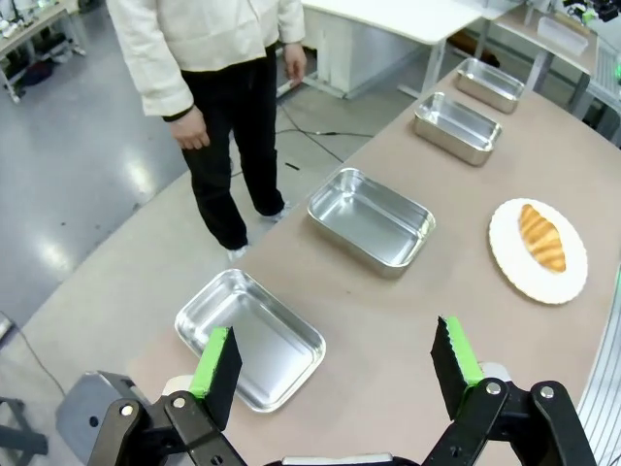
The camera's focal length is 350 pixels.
**Question:** Give the depth of the bread at (539, 236) relative to the camera. Roughly is fine.
**Answer:** It's 0.5m away.

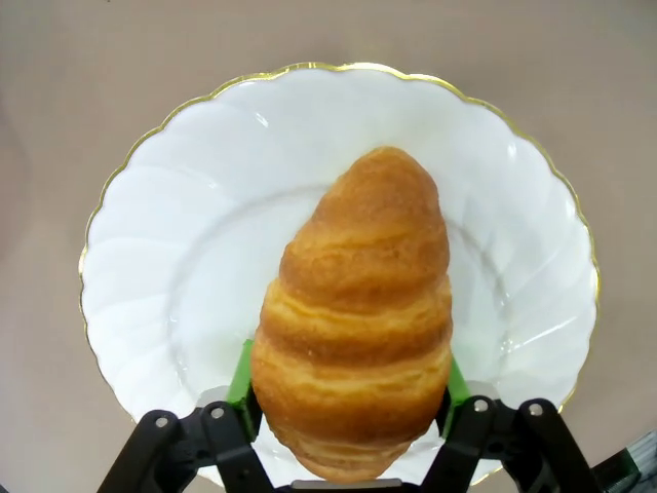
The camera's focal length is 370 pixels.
**Question:** Give the depth of the bread at (360, 298) relative to the camera. Roughly is fine.
**Answer:** It's 0.1m away.

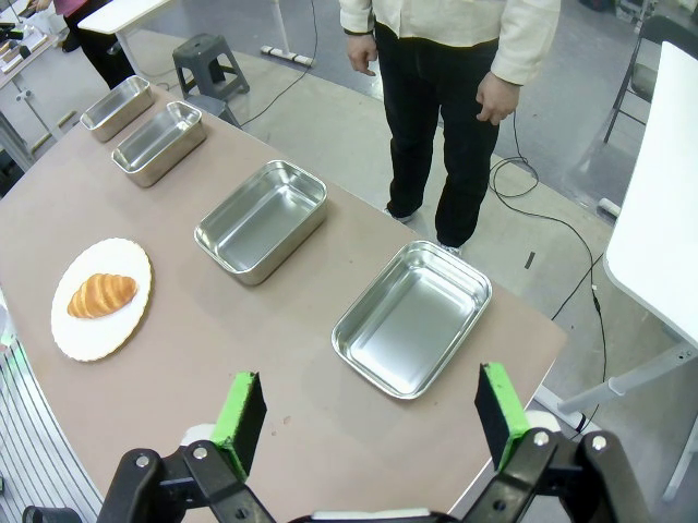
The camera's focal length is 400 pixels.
**Question:** Give the depth of the point at (120, 263) relative to the camera. Roughly is fine.
**Answer:** It's 0.6m away.

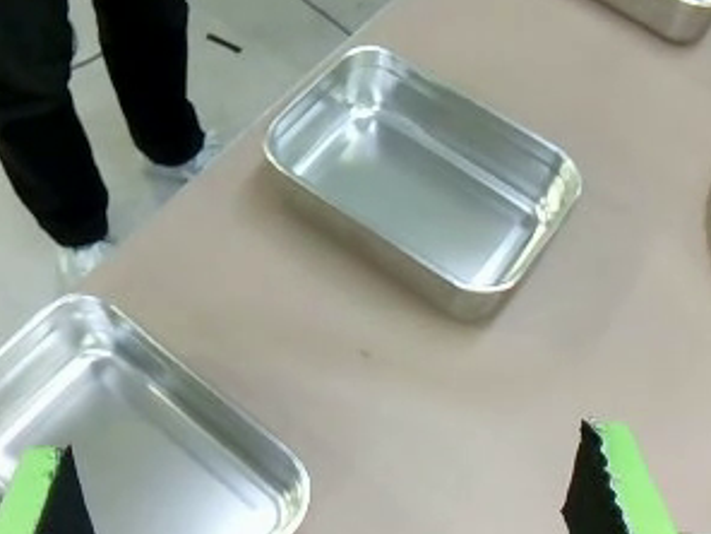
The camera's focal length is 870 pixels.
**Question:** Give the depth of the point at (294, 467) relative to the camera. Roughly is fine.
**Answer:** It's 0.4m away.

